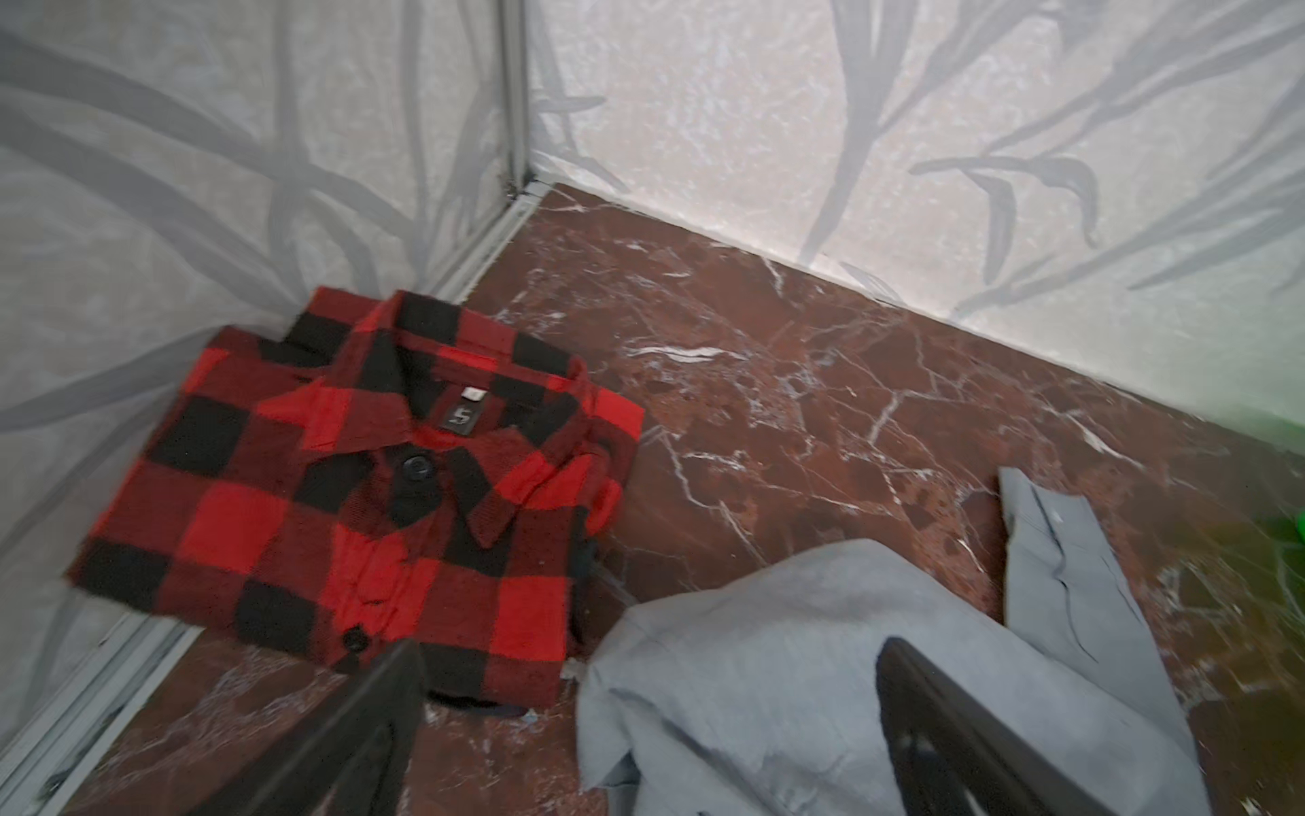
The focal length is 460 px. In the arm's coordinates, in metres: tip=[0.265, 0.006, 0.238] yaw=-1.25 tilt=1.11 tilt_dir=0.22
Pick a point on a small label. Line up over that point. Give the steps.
Small label: pixel (459, 420)
Where the gripper would land: (578, 731)
Gap right in the image ≈ -0.088 m
Gap up in the image ≈ 0.149 m
Image right, in the arm's axes = (cos(yaw), sin(yaw)) = (cos(-1.25), sin(-1.25)) = (0.315, -0.949)
Image up, in the arm's axes = (-sin(yaw), cos(yaw)) = (0.949, 0.315)
Move = gap right × image right + gap up × image up = -0.088 × (0.315, -0.949) + 0.149 × (0.949, 0.315) = (0.114, 0.130) m
Goal = tip + move = (0.265, 0.006) + (0.114, 0.130) = (0.379, 0.136) m
Distance to move = √(0.114² + 0.130²) = 0.173 m
Already lined up (within 0.02 m)? 0.173 ≥ 0.02, so no
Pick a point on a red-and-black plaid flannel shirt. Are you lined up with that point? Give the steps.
Red-and-black plaid flannel shirt: pixel (323, 528)
Where the gripper would land: (578, 731)
Gap right in the image ≈ -0.138 m
Gap up in the image ≈ 0.077 m
Image right, in the arm's axes = (cos(yaw), sin(yaw)) = (cos(-1.25), sin(-1.25)) = (0.315, -0.949)
Image up, in the arm's axes = (-sin(yaw), cos(yaw)) = (0.949, 0.315)
Move = gap right × image right + gap up × image up = -0.138 × (0.315, -0.949) + 0.077 × (0.949, 0.315) = (0.030, 0.155) m
Goal = tip + move = (0.265, 0.006) + (0.030, 0.155) = (0.295, 0.161) m
Distance to move = √(0.030² + 0.155²) = 0.158 m
Lined up (within 0.02 m)? 0.158 ≥ 0.02, so no
